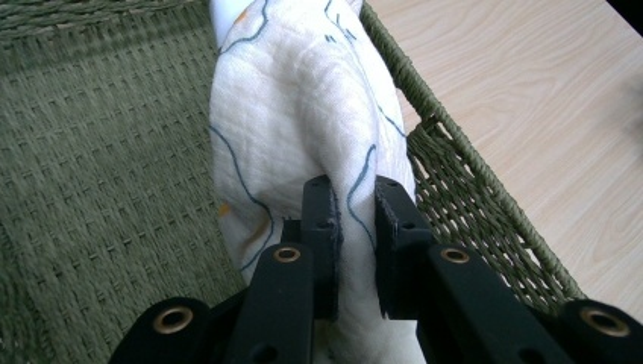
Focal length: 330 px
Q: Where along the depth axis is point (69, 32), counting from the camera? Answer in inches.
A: Approx. 11 inches
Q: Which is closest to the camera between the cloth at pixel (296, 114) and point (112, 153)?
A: The cloth at pixel (296, 114)
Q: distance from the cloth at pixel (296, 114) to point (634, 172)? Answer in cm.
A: Approx. 46 centimetres
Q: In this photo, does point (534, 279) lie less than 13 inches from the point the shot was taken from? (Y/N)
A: Y
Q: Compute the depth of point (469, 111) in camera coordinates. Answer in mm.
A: Approx. 351 millimetres
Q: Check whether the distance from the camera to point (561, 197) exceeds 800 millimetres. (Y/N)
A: N
